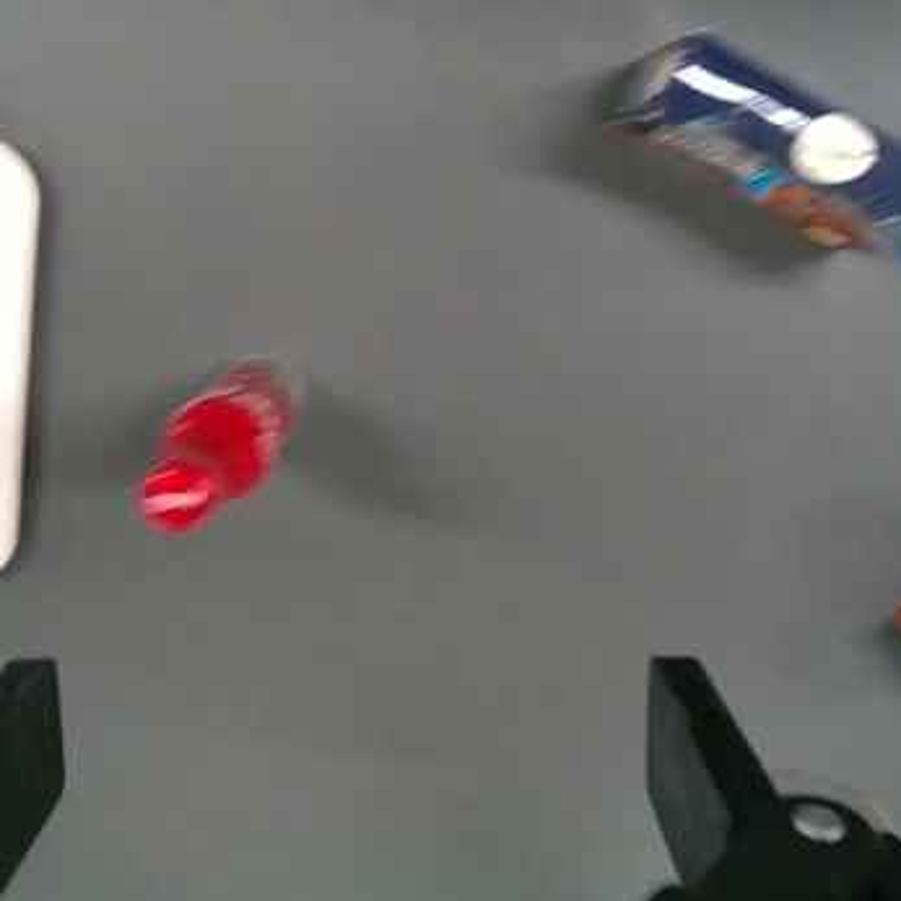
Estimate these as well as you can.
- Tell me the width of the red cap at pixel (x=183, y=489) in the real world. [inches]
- about 1.3 in
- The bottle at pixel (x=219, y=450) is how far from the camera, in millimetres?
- about 454 mm
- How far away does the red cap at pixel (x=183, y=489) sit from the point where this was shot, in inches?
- about 16.3 in
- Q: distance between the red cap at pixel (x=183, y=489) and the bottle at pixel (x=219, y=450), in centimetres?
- about 4.2 cm
